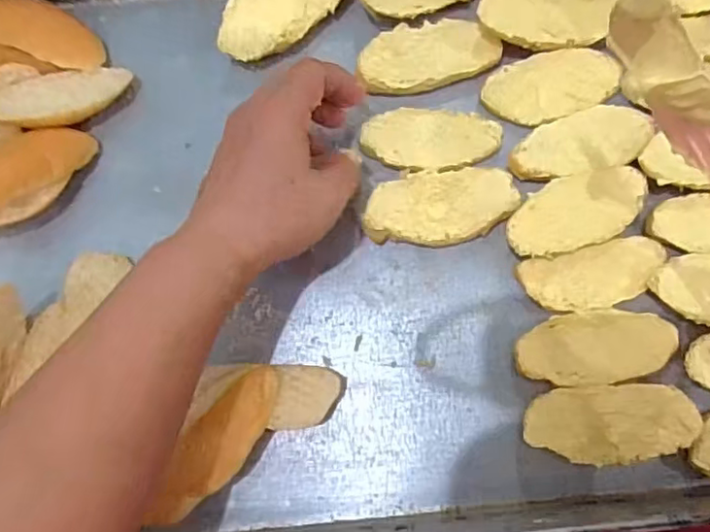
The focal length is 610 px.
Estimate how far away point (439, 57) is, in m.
0.389
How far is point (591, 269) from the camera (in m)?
0.360
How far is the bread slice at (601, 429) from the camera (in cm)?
34.4
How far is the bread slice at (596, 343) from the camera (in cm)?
35.8
